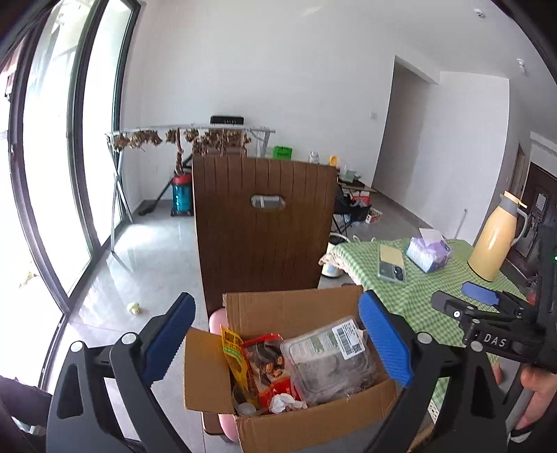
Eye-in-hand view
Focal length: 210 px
[INFO] depth excess of the open cardboard box at x=289, y=307 over the yellow snack bag at x=234, y=352: 9.8 centimetres
[INFO] the red wrapper at x=268, y=362 z-depth: 32.9 centimetres
[INFO] deeper of point x=379, y=224 and point x=361, y=114: Point x=379, y=224
[INFO] estimated depth of point x=231, y=148: 167.1 centimetres
[INFO] point x=136, y=304 z-depth: 103.6 centimetres
